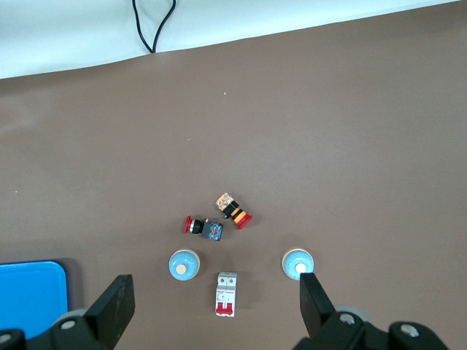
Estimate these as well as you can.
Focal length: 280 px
Input: Calculate the tool-frame translation, excluding approach, that aligns the gripper with the white circuit breaker at <228, 278>. Give it in cm. Positive means right and down.
Output: 0.0, 18.8
Input: Give the depth of the white circuit breaker at <228, 278> relative to the camera. Give it in cm.
Output: 55.7
